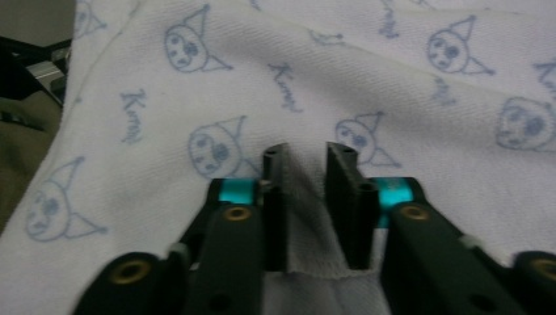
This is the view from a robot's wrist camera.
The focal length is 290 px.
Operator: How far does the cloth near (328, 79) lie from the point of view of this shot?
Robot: 119 mm
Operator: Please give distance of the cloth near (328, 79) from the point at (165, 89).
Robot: 78 mm
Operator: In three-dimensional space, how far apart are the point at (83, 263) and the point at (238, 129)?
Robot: 75 mm
